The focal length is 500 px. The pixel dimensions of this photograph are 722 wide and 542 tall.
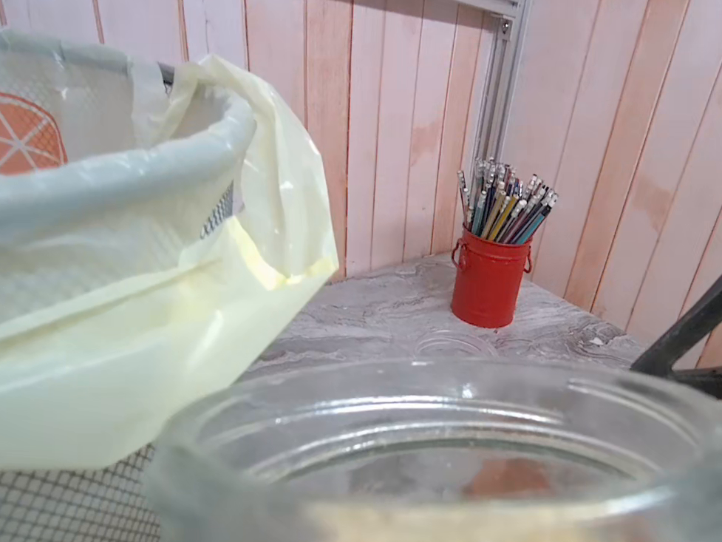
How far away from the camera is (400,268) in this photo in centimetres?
77.5

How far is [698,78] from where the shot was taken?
0.60m

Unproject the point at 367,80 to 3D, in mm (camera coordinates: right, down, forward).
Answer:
(16, -232, 700)

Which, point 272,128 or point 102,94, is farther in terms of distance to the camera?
point 102,94

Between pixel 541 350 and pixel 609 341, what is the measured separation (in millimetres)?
115

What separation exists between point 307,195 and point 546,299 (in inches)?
23.92

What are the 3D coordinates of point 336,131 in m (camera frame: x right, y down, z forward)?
(-0.024, -0.168, 0.699)

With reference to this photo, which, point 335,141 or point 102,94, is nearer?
point 102,94

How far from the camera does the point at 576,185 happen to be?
29.58 inches

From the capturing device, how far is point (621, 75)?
677 millimetres

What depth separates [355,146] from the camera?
0.72 m

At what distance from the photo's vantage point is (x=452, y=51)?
2.523 ft

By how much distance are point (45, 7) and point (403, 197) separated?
446 mm

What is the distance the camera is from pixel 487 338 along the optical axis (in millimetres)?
611

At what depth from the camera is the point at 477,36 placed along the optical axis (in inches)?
30.96

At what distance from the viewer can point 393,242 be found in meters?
0.81

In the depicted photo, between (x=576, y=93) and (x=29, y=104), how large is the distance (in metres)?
0.68

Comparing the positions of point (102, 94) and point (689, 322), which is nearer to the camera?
point (689, 322)

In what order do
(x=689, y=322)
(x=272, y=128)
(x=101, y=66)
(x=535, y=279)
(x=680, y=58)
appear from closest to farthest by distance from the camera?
(x=689, y=322) → (x=272, y=128) → (x=101, y=66) → (x=680, y=58) → (x=535, y=279)

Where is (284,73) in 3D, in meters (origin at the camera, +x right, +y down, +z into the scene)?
(-0.080, -0.210, 0.636)

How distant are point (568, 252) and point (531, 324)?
193mm

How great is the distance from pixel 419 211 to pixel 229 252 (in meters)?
0.68

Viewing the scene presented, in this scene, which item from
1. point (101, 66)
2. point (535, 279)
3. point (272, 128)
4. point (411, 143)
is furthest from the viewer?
point (535, 279)
